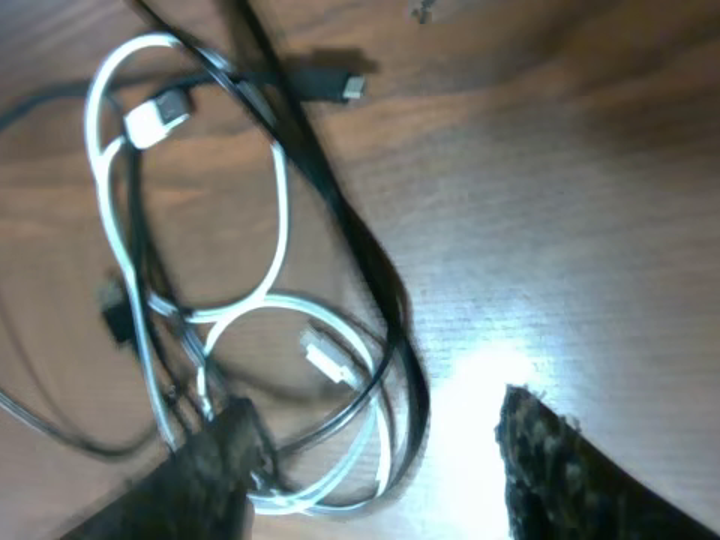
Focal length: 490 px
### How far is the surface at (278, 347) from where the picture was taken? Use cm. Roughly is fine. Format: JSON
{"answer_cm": 22}

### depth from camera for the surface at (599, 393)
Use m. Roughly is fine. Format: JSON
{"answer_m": 0.16}

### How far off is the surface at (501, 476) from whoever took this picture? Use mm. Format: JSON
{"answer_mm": 188}

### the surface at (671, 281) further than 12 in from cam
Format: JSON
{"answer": false}

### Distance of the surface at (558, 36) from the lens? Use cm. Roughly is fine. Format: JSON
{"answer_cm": 14}

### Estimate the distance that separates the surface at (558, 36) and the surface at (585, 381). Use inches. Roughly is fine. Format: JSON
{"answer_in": 4}

